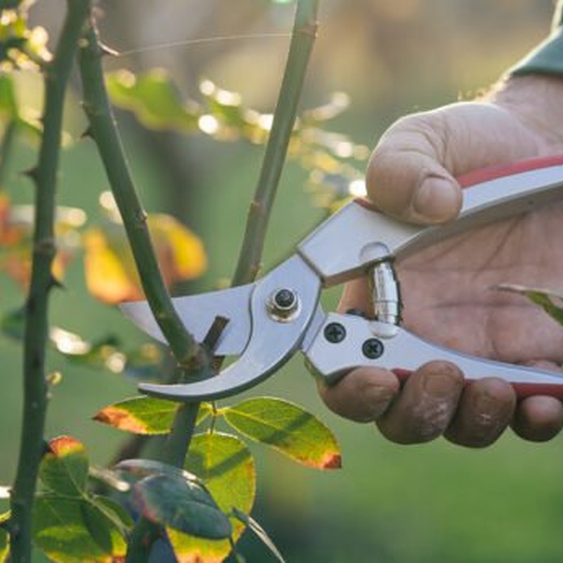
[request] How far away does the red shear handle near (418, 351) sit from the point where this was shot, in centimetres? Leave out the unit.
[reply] 71.4
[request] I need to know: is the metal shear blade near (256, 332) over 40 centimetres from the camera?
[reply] Yes.
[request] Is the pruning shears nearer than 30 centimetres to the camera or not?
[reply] No.
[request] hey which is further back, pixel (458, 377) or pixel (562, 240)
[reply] pixel (562, 240)
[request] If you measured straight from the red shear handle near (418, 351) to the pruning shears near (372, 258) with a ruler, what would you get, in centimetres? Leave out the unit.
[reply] 3.8
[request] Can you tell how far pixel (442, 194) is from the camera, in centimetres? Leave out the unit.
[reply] 71.2
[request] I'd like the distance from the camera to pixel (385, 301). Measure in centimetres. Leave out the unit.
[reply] 72.0
